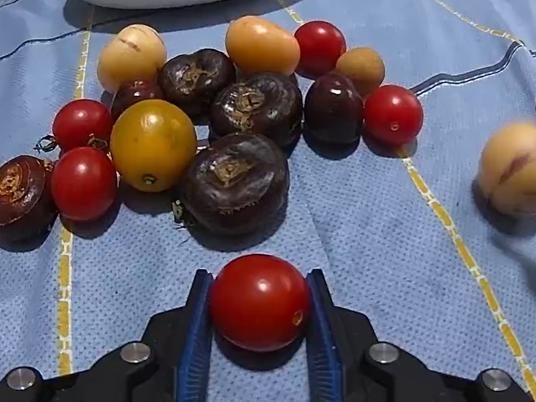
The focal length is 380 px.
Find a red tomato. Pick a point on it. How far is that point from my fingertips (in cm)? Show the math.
Where the fingertips would meet: at (257, 287), depth: about 13.1 cm
Red tomato: at (259, 302), depth: about 10.0 cm
Forward = object depth - fingertip depth = 10.0 - 13.1 = -3.1 cm
Right of the fingertips: about 0.1 cm
Down from the fingertips: about -0.4 cm
Total distance = sqrt(forward^2 + right^2 + down^2) = sqrt((-3.1)^2 + 0.1^2 + (-0.4)^2) = 3.1 cm
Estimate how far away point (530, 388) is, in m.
0.095
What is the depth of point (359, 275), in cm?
13.3
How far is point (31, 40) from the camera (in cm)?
26.8
